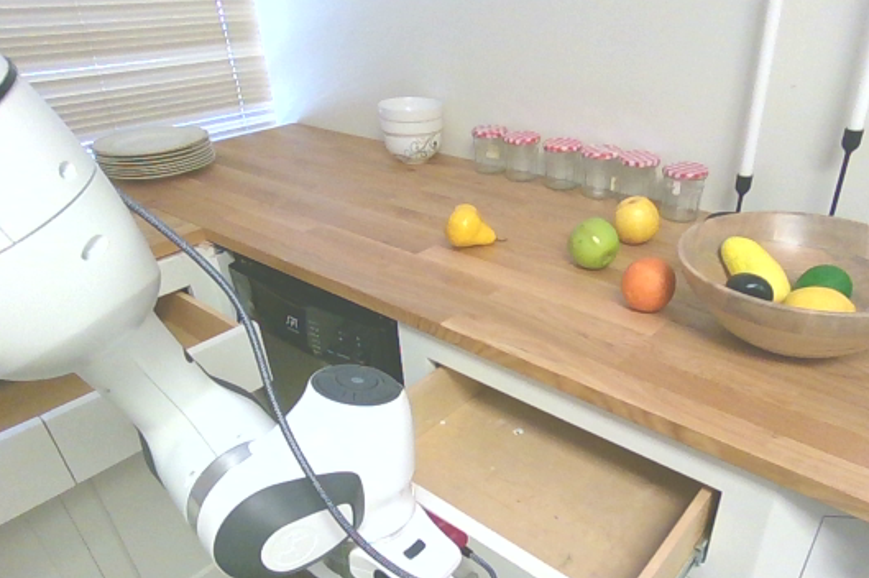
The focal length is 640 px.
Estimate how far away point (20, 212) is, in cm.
26.6
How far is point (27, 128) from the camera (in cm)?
26.9
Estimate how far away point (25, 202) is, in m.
0.267
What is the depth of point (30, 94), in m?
0.279
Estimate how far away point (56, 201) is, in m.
0.278
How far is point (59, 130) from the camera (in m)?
0.289
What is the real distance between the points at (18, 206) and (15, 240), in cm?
1.4
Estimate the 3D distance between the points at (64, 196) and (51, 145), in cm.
2.2
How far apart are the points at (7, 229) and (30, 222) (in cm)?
0.9
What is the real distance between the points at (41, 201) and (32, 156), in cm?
1.8
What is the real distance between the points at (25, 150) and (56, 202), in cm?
2.3
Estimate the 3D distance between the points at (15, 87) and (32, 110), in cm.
1.0
